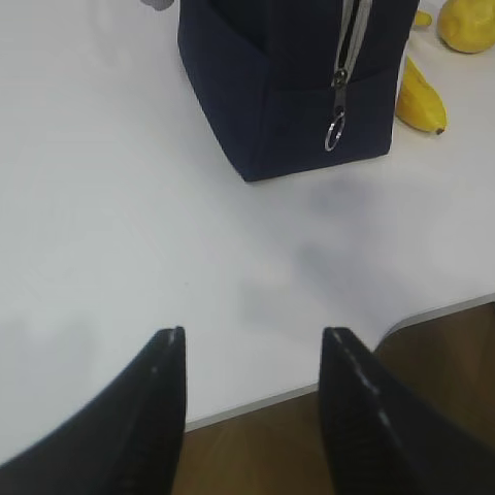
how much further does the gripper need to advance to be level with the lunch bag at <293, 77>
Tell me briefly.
Close to 27.5 cm.
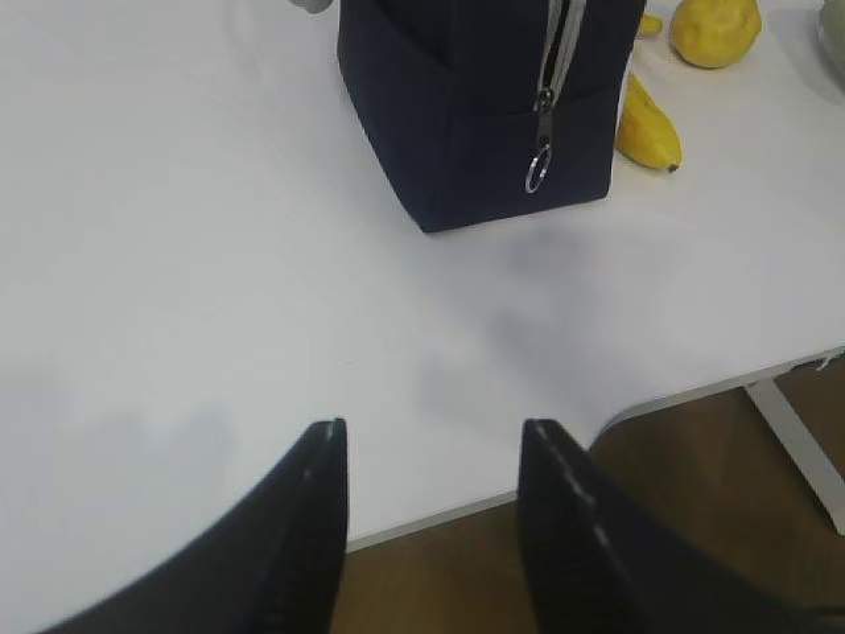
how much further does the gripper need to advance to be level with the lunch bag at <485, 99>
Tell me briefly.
Close to 27.5 cm.
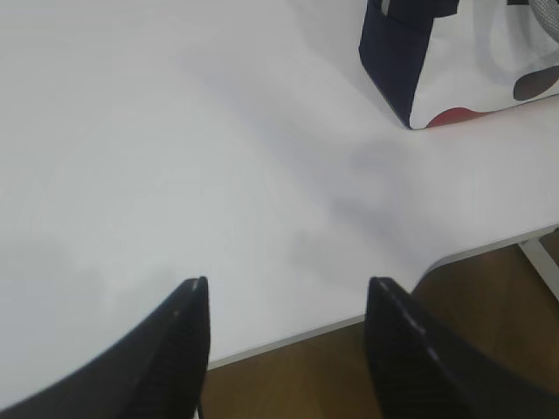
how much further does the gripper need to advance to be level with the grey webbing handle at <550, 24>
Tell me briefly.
Close to 25.0 cm.
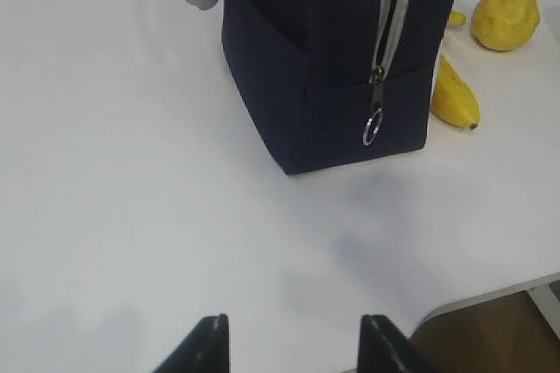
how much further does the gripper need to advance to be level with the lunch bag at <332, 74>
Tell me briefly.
Close to 27.5 cm.
